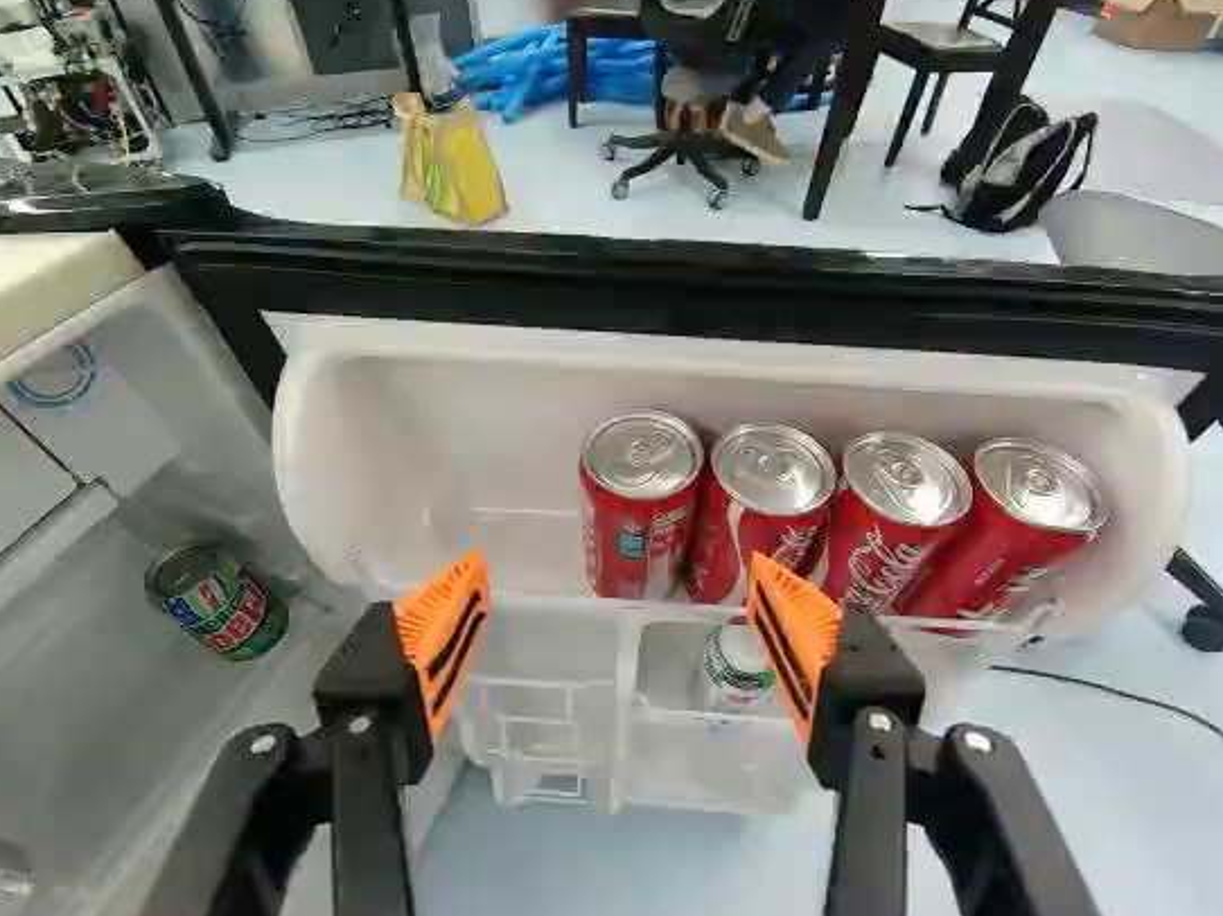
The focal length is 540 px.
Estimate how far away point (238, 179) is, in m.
2.245
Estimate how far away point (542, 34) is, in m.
2.846
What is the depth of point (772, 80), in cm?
201.6
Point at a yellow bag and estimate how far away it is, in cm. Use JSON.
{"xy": [447, 172], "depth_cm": 186.0}
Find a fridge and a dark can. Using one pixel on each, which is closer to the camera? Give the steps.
Fridge: pixel (353, 407), depth: about 25.0 cm
Dark can: pixel (201, 587), depth: about 42.5 cm
Comparison: 25.0 < 42.5
Closer: fridge
